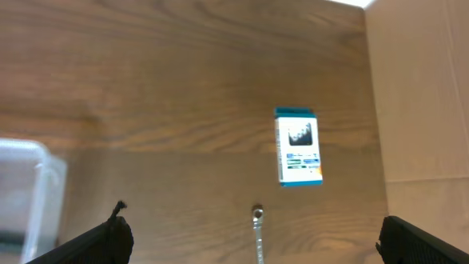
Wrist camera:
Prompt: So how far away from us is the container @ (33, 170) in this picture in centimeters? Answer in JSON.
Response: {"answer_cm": 36.3}

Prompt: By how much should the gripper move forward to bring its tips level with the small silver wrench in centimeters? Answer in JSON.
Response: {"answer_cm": 28.4}

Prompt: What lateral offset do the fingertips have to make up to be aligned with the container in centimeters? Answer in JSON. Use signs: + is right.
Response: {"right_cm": -31.3}

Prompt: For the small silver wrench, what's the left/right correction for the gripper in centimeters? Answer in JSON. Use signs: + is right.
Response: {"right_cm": 0.7}

